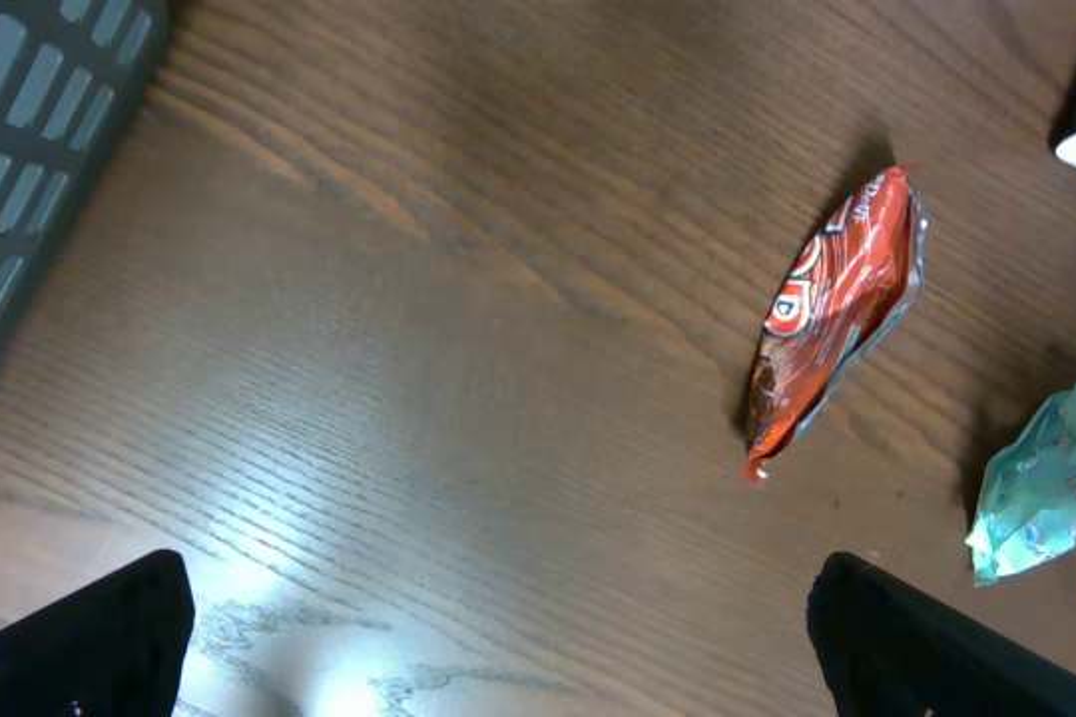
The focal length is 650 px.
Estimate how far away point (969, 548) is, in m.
0.361
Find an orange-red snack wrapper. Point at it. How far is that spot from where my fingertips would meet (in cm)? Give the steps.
Where the fingertips would meet: at (492, 589), depth ≈ 9.5 cm
Orange-red snack wrapper: at (849, 287), depth ≈ 31.4 cm
Forward = object depth - fingertip depth = 31.4 - 9.5 = 21.9 cm
Right of the fingertips ≈ 17.2 cm
Down from the fingertips ≈ -6.9 cm
Distance = √(forward² + right² + down²) = √(21.9² + 17.2² + (-6.9)²) = 28.7 cm
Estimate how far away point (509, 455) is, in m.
0.325
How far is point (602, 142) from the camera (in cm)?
31.7
